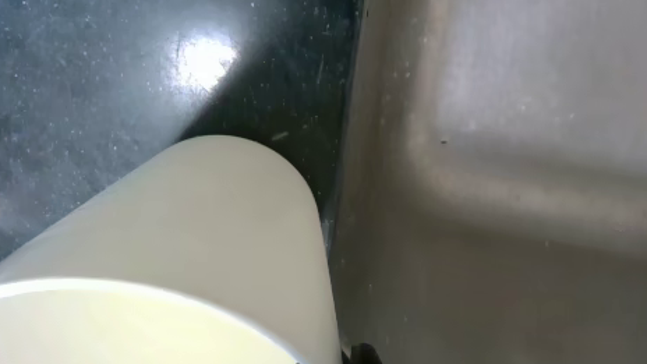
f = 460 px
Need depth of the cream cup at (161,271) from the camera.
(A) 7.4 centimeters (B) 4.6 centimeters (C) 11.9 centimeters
(A)
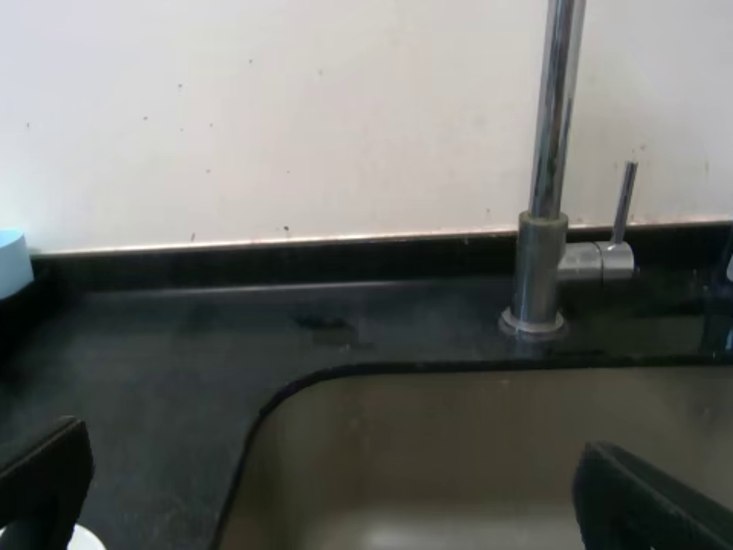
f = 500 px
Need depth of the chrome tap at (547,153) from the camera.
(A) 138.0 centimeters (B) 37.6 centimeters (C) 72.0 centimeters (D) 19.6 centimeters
(B)
